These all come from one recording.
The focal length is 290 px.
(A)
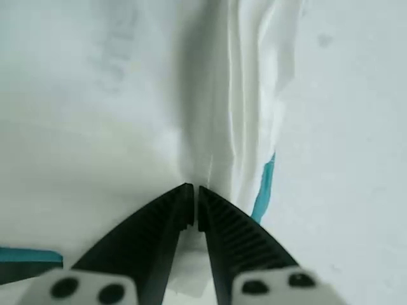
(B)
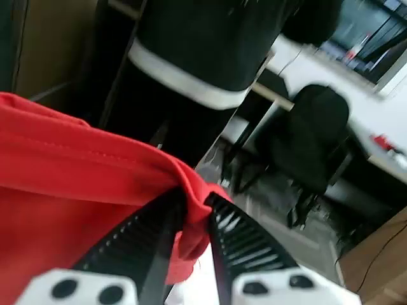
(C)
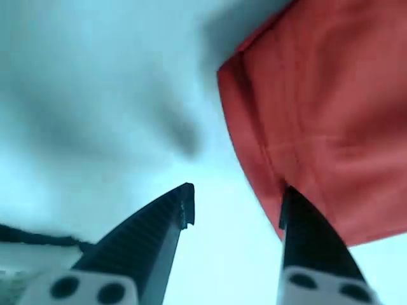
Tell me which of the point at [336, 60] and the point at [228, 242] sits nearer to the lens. point at [336, 60]
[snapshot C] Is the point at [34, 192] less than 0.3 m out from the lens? yes
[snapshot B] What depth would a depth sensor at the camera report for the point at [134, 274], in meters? 0.081
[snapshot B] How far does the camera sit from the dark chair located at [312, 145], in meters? 1.975
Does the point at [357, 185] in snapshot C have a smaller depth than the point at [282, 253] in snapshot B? no
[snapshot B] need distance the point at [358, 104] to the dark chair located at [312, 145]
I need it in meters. 0.577
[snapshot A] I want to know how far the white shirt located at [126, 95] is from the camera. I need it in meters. 0.156
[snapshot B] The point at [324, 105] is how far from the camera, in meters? 2.073
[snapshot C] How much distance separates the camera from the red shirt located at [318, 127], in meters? 0.122
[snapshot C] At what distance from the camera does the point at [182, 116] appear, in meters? 0.123
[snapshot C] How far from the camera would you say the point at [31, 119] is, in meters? 0.128
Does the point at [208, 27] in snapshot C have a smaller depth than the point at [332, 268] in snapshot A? yes
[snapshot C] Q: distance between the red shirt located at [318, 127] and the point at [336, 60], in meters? 0.027
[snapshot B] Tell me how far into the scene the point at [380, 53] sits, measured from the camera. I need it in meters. 2.097
